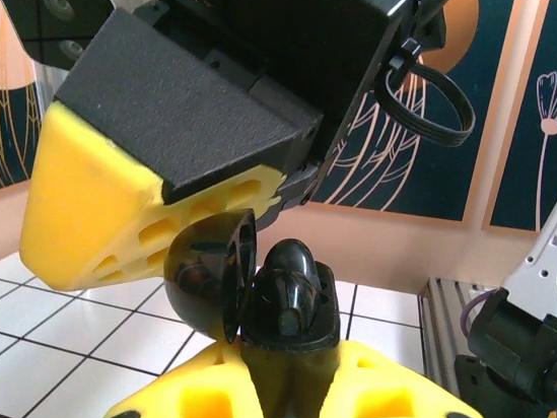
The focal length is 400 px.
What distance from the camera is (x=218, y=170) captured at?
88 millimetres

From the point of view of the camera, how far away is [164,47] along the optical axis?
98mm

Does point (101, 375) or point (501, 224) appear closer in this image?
point (101, 375)

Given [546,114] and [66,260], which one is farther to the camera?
[546,114]

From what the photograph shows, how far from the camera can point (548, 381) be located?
0.33 meters

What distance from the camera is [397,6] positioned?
9.2 centimetres

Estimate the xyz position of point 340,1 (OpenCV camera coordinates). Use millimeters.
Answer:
(14, -48, 94)

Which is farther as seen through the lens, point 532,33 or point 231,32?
point 532,33

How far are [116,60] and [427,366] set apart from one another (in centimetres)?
51.6

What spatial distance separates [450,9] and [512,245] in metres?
0.38

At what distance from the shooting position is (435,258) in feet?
2.29

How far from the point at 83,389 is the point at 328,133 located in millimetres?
444

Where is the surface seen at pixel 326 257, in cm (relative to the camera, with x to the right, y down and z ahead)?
(8.9, 9.0, 74.7)

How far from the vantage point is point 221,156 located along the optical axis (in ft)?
0.29

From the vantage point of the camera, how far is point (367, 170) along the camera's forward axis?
0.68 metres

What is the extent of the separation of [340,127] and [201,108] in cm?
4.5

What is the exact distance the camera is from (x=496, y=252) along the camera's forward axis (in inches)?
26.37
